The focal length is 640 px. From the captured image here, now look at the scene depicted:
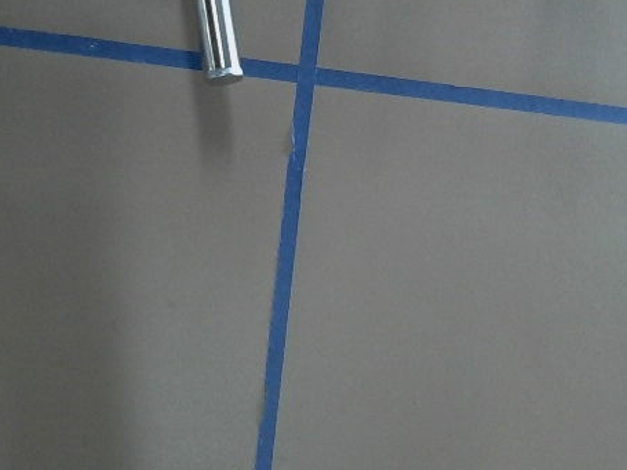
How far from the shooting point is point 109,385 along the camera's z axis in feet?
1.192

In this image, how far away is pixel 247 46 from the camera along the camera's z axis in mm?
355

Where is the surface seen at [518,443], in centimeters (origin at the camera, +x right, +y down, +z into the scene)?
(12.8, 13.0, 40.5)

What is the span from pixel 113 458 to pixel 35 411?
52 millimetres

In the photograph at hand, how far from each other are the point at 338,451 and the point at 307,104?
207 mm

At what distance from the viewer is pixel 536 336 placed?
399 mm

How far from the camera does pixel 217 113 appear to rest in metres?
0.356

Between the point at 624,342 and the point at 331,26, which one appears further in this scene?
the point at 624,342

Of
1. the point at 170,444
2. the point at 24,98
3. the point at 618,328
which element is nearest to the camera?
the point at 24,98

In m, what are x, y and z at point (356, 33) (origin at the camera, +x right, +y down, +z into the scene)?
(0.025, -0.116, 0.363)

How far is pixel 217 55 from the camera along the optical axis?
0.969 feet

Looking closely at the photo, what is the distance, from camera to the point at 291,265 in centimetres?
37.2

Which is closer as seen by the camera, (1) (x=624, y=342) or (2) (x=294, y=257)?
(2) (x=294, y=257)

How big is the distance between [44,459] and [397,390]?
0.680ft

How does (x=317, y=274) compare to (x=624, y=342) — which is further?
(x=624, y=342)

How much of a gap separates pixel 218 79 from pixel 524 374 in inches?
10.17

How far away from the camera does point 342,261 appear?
37.6 centimetres

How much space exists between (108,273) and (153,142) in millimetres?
78

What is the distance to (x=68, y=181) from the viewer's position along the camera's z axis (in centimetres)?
34.8

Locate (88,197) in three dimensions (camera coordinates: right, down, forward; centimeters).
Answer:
(-12.5, -2.1, 35.1)

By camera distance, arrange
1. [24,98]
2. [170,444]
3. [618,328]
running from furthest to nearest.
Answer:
[618,328] → [170,444] → [24,98]

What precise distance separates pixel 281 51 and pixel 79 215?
0.479ft

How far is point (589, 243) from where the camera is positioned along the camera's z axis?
398 millimetres
